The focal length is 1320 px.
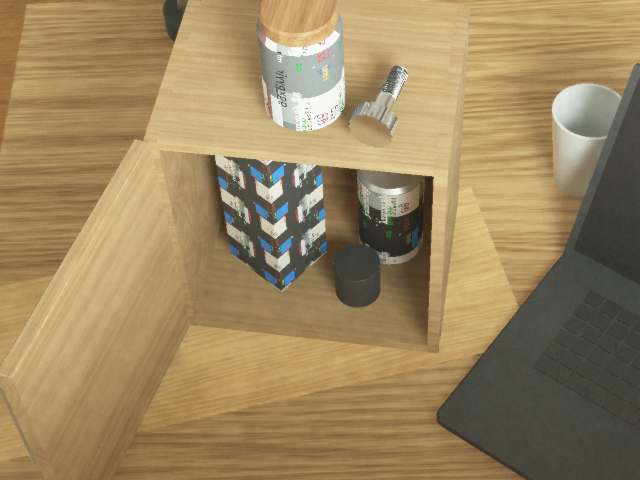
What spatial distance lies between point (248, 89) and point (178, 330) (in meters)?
0.28

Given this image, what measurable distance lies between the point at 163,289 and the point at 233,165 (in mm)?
133

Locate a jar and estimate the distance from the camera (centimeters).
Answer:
(301, 62), 103.6 centimeters

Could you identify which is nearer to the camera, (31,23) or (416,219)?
(416,219)

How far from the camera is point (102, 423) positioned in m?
1.17

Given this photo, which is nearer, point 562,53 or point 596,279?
point 596,279

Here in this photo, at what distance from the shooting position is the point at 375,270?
1.29m

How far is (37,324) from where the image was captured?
3.285ft

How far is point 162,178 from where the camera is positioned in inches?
45.18

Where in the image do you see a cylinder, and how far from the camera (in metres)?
(357,275), 1.292 metres

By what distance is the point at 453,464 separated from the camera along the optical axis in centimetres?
123.1

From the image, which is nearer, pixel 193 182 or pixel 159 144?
pixel 159 144

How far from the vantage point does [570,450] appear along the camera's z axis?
122.1 cm

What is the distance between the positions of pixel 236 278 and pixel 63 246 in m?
0.20

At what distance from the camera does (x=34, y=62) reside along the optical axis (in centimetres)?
157.5

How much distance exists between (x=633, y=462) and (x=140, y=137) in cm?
65.3

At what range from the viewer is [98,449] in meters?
1.18

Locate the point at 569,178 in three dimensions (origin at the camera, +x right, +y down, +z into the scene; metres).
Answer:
(0.264, -0.065, 1.394)

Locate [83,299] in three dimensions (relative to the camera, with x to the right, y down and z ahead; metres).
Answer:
(-0.191, 0.048, 1.061)
